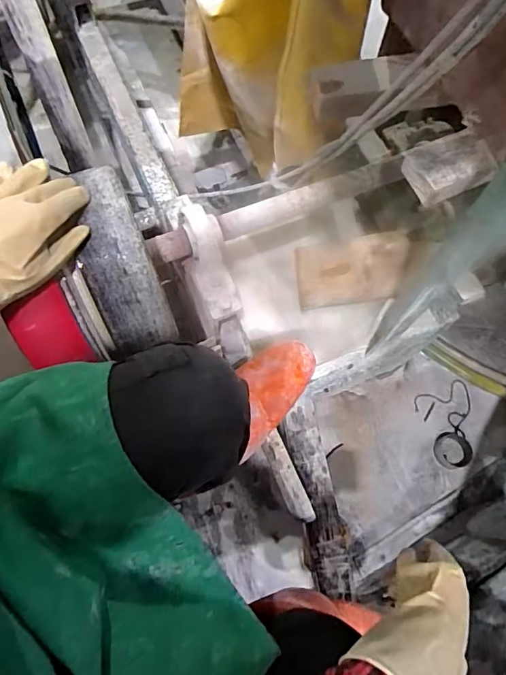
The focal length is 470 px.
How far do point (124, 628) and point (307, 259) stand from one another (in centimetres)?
67.3

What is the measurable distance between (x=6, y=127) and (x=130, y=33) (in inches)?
53.13

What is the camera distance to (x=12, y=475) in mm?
371

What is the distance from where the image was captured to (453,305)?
2.884ft

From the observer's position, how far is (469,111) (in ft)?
1.983

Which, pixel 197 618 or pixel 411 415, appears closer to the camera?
pixel 197 618

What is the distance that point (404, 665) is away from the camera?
37.0cm

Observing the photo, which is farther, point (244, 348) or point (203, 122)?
point (203, 122)

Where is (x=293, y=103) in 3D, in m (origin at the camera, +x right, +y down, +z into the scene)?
(0.064, -0.371, 0.753)

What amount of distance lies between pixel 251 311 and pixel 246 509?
1.720 feet

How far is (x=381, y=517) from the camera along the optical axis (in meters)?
1.168

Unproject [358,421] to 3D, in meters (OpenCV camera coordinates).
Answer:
(0.281, 0.223, 1.260)

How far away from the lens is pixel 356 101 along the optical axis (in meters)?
0.629

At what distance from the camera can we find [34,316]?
1.793 ft

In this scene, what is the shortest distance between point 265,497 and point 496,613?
21.15 inches

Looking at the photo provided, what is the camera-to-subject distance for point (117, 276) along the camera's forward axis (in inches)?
22.36

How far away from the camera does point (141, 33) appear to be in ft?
5.391

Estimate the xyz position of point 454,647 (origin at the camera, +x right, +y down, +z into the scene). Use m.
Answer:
(0.175, 0.269, 0.412)

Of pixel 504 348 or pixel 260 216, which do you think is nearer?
pixel 260 216

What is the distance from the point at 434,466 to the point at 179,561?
93.0 centimetres

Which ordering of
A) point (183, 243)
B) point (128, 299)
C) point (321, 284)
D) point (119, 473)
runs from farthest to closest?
point (321, 284) > point (183, 243) > point (128, 299) > point (119, 473)

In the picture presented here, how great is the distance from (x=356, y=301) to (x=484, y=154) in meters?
0.342

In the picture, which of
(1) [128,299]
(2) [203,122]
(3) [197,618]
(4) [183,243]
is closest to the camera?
(3) [197,618]
